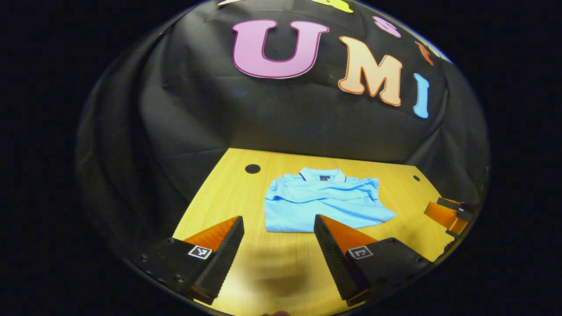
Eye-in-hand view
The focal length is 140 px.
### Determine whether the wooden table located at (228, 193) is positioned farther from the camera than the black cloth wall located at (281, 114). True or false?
false

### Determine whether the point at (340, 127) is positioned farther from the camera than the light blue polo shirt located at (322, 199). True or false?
true

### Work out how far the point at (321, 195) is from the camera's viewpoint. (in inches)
I'd say 14.5 inches.

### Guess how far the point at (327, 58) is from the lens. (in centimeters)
Its depth is about 33.0 centimeters.

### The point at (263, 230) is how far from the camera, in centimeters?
It's 27.0 centimeters away.

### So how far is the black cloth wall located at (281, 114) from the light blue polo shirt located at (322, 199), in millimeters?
Best guess: 343 millimeters.

